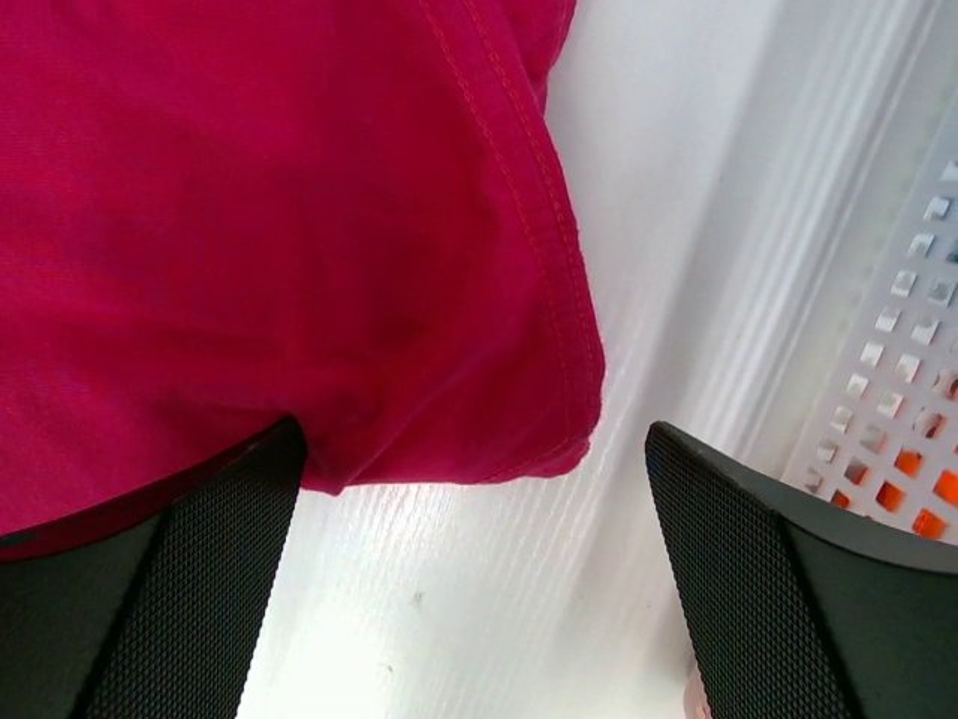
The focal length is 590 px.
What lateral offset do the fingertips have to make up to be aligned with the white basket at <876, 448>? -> 11.0 centimeters right.
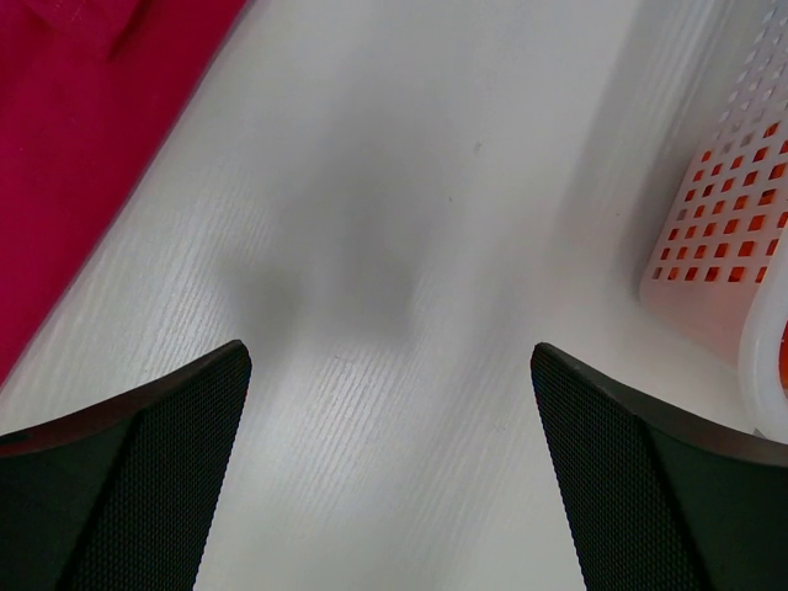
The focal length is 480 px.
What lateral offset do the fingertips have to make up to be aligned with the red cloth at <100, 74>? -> 11.2 centimeters left.
